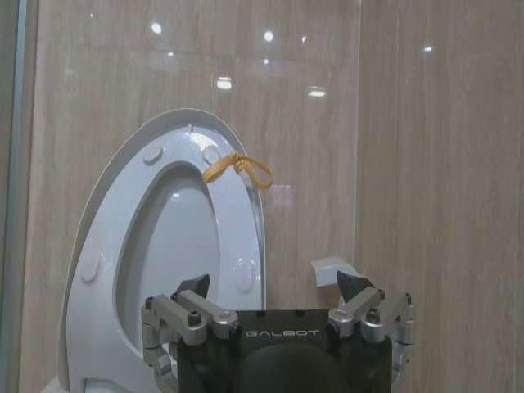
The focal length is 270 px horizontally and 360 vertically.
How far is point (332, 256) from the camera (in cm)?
66.1
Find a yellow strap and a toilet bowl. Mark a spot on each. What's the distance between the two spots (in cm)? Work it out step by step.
Yellow strap: pixel (242, 163), depth ≈ 55.1 cm
Toilet bowl: pixel (157, 228), depth ≈ 57.9 cm
Offset across the image ≈ 21.6 cm
Depth offset = 57.9 − 55.1 = 2.8 cm
Straight-line distance = √(offset across the image² + depth offset²) = √(21.6² + 2.8²) = 21.8 cm
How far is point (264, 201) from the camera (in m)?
0.69
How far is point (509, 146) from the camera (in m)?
0.26
